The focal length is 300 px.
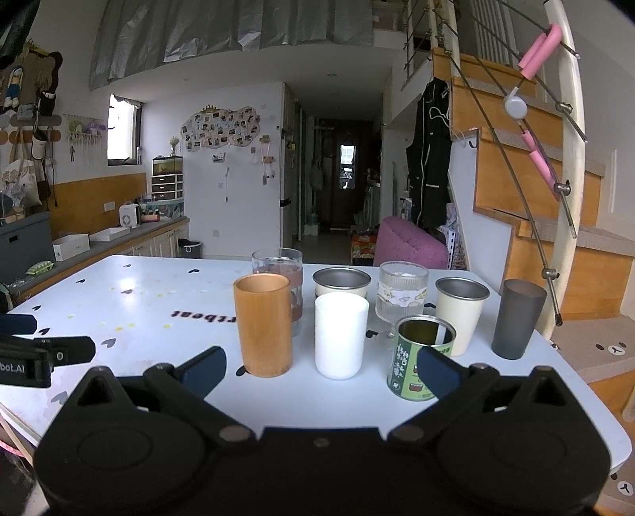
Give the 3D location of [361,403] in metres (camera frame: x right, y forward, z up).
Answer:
(0.044, 0.323, -0.151)

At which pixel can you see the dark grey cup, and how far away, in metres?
[517, 318], 0.362 metres

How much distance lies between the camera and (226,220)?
303.0cm

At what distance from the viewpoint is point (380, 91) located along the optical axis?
2.701 metres

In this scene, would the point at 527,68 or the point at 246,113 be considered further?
the point at 246,113

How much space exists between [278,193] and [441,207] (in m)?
2.150

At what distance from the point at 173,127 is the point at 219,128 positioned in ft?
1.924

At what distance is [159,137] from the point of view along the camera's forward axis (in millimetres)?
2732

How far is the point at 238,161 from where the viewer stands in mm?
2826

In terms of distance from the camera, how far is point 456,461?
1.69 inches

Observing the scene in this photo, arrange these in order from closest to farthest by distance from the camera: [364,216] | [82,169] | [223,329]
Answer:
[223,329] → [82,169] → [364,216]

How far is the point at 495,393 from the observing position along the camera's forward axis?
7.4 centimetres

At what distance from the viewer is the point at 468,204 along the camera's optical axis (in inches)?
32.99

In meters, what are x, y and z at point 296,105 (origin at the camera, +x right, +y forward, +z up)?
(-0.349, 3.249, 2.123)

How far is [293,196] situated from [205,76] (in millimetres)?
1827

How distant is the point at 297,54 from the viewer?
1822mm

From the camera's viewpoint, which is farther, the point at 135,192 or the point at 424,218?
the point at 135,192

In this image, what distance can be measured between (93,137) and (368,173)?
3.857m

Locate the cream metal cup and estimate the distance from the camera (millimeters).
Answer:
[460, 316], 376 millimeters
